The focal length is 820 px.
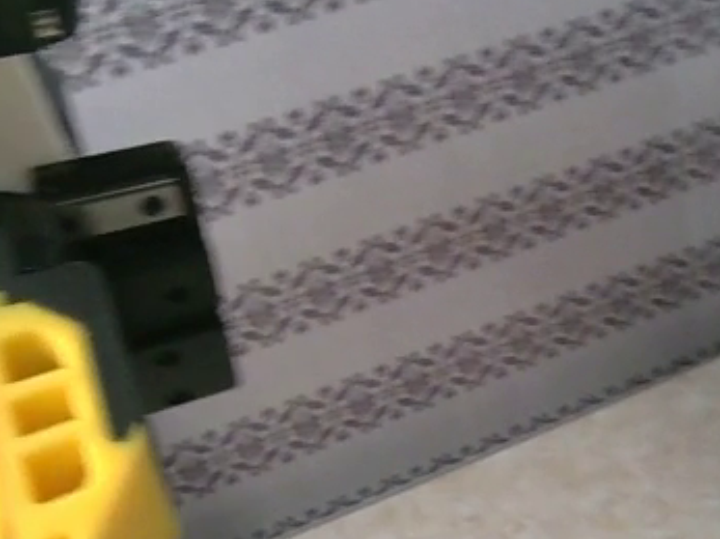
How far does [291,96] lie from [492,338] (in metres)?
0.321

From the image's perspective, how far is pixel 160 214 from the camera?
19.9 centimetres

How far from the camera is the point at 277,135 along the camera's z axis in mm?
720

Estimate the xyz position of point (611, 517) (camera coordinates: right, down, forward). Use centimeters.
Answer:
(21.9, 21.6, 68.2)

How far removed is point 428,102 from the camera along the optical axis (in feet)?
2.420

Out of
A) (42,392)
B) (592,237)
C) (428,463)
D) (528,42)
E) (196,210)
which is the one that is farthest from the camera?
(428,463)

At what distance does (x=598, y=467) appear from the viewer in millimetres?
743

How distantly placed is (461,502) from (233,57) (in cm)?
44.5

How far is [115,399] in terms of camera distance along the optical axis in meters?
0.156

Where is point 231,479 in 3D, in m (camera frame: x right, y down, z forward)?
(-0.129, 0.214, 0.832)

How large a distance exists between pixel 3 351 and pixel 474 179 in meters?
0.646

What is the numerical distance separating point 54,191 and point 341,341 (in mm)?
620

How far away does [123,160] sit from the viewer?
19.8cm

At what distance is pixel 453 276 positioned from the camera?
0.806 metres

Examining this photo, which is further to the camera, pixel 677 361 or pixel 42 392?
pixel 677 361

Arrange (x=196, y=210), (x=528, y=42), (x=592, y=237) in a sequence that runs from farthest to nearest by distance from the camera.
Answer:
(x=592, y=237), (x=528, y=42), (x=196, y=210)

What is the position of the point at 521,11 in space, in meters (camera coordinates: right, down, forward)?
(0.144, -0.228, 0.726)

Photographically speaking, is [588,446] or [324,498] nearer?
[588,446]

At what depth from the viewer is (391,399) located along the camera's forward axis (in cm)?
84.0

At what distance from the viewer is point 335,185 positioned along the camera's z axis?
29.40 inches

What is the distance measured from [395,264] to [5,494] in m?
0.650

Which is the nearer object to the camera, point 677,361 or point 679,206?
point 679,206

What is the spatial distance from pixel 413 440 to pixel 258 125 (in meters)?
0.369
